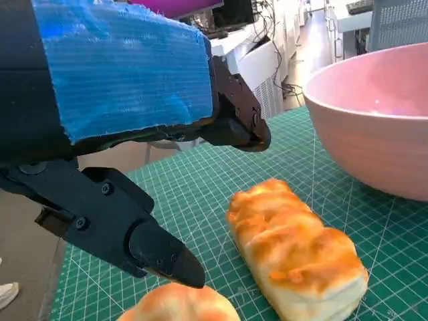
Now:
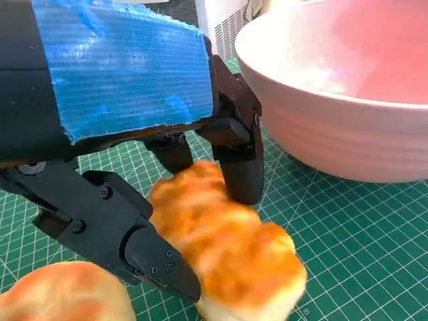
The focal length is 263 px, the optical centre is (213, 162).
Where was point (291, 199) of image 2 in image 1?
[374, 227]
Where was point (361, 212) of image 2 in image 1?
out of view
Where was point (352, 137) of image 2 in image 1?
out of view
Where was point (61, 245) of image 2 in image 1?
[157, 278]
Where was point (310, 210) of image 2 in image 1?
[398, 236]
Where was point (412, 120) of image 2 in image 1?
out of view
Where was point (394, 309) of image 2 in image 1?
out of view
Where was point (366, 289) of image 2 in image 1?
out of view
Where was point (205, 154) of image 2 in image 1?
hidden
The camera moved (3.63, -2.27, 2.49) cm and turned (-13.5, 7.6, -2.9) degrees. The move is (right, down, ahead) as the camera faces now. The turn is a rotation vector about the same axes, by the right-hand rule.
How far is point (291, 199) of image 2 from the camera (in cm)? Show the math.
Same point in image 1: (374, 227)
Lens distortion: small
Corrected for the turn = (374, 227) rotated by (13.5, -7.6, 2.9) degrees = (324, 168)
Shift in x = 324 - 291 = 33 px
Pixels from centre = 324 - 213 = 111 px
Depth = (focal length * move right - pixels from centre * move ahead) / shift = (263 * 3.63 - 111 * 2.49) / 33 = (954.69 - 276.39) / 33 = 678.3 / 33 = 20.6 cm
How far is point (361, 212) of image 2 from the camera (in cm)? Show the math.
Same point in image 1: out of view, so can't triangulate
Depth by eye: about 18.5 cm
